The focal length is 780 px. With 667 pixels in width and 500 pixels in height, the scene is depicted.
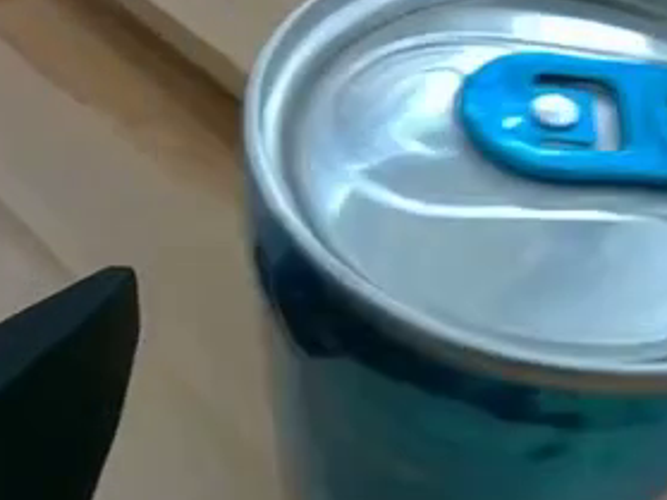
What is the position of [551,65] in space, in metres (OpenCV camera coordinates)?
(0.022, -0.018, 0.076)

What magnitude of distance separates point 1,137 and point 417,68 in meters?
0.226

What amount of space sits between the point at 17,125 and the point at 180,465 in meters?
0.144

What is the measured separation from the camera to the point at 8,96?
280mm

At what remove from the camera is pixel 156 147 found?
263mm

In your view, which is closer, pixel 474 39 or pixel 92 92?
pixel 474 39

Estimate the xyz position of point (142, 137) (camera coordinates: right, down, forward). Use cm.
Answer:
(-6.5, -3.9, 26.5)

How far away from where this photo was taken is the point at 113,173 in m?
0.254

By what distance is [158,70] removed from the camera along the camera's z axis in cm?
29.0

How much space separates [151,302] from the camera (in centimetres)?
22.0

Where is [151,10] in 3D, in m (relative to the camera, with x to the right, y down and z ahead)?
(-0.056, -0.074, 0.238)

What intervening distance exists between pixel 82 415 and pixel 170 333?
12.2 centimetres

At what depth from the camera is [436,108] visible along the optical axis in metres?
0.074

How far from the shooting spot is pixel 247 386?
0.203 metres

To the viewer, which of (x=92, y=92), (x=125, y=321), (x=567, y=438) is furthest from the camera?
(x=92, y=92)

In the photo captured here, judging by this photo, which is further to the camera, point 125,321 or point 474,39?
point 125,321

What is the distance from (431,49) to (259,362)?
0.141 meters

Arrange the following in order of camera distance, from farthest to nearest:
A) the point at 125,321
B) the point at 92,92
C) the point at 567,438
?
the point at 92,92 → the point at 125,321 → the point at 567,438

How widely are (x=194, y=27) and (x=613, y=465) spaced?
19.2cm

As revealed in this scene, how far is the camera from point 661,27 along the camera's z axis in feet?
0.264

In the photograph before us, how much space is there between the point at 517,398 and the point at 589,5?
4.5 cm

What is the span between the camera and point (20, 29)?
0.308 m

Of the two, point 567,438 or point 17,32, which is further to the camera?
point 17,32
